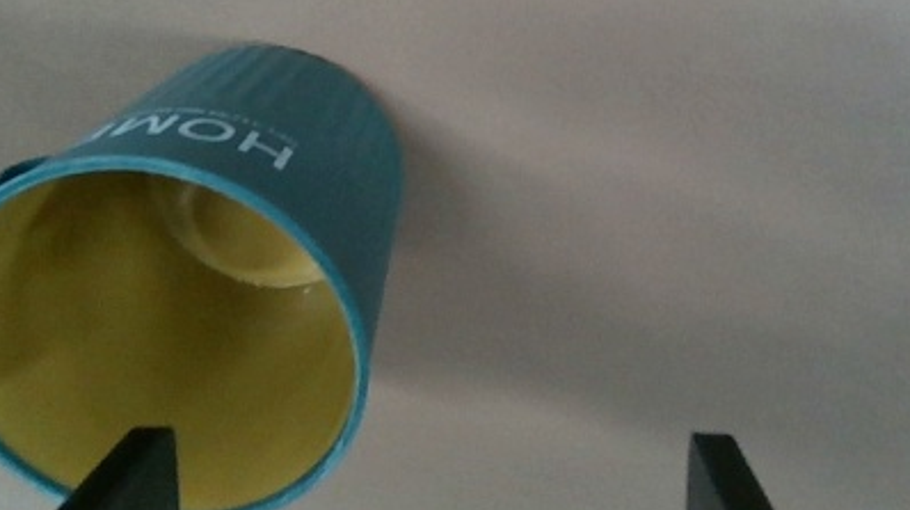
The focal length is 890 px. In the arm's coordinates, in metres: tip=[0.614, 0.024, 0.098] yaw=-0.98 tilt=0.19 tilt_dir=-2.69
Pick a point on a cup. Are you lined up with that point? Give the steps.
Cup: pixel (200, 268)
Spot straight below the gripper: (467, 230)
Offset right in the picture ~ -0.078 m
Offset up in the picture ~ -0.009 m
Picture right, in the arm's axes = (cos(yaw), sin(yaw)) = (cos(-0.98), sin(-0.98)) = (0.557, -0.830)
Picture up, in the arm's axes = (-sin(yaw), cos(yaw)) = (0.830, 0.557)
Move = offset right * picture right + offset up * picture up = -0.078 * (0.557, -0.830) + (-0.009) * (0.830, 0.557) = (-0.051, 0.060) m
New position = tip + move = (0.614, 0.024) + (-0.051, 0.060) = (0.563, 0.084) m
Distance to move = sqrt((-0.051)**2 + 0.060**2) = 0.079 m
Lined up (within 0.02 m)? 0.079 >= 0.02, so no
